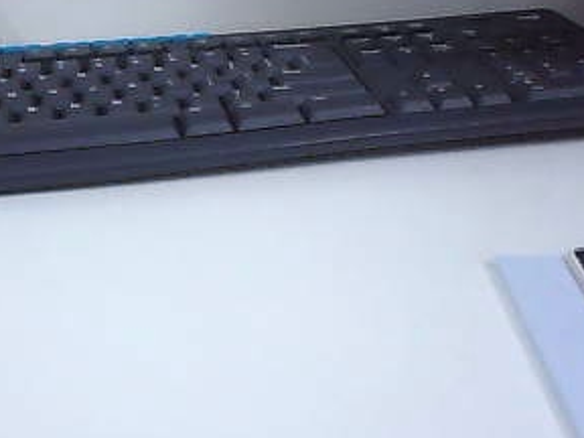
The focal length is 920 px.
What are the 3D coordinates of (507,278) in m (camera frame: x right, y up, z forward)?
(0.079, -0.022, 0.346)

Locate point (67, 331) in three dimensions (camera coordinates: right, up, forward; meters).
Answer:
(-0.076, -0.038, 0.311)

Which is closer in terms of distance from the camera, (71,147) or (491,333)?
(491,333)

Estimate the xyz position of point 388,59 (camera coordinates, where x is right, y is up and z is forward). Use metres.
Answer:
(0.050, 0.082, 0.476)

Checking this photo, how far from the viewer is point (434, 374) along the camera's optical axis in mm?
300

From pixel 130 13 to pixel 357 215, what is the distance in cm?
27.2

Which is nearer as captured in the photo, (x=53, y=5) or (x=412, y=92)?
(x=412, y=92)

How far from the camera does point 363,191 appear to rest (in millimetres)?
403

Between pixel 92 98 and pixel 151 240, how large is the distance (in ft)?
0.314

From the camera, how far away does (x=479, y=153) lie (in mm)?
439

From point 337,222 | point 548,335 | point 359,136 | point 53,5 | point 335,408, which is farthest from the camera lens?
point 53,5

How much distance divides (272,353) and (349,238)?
79 millimetres

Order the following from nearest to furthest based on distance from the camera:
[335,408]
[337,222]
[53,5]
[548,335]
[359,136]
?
[335,408], [548,335], [337,222], [359,136], [53,5]

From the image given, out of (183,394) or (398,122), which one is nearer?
(183,394)

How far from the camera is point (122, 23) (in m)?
0.586

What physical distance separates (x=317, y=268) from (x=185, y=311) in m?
0.055

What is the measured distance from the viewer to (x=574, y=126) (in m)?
0.445

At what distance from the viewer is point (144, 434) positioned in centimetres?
27.1

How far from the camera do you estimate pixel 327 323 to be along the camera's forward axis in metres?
0.320

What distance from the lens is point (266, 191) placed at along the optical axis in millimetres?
400

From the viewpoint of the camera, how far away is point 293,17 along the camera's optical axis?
58.9 cm

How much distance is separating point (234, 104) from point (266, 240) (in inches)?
3.33

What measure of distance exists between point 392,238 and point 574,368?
0.092 meters
